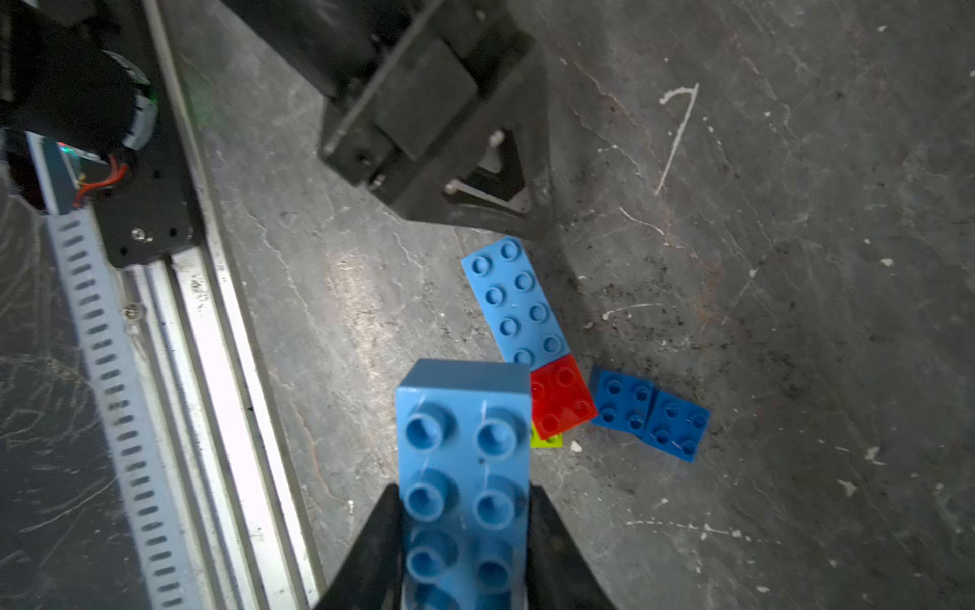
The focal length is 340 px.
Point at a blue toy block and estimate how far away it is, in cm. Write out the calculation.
Position in the image: (462, 403)
Edge pixels: (399, 484), (528, 484)
Span in pixels = 528 - 399 = 129 px
Real span ≈ 3.2 cm
Distance = focal length · real span / span in pixels = 340 · 3.2 / 129 = 8.4 cm
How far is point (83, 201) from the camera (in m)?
0.25
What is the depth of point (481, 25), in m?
0.09
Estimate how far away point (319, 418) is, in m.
0.24
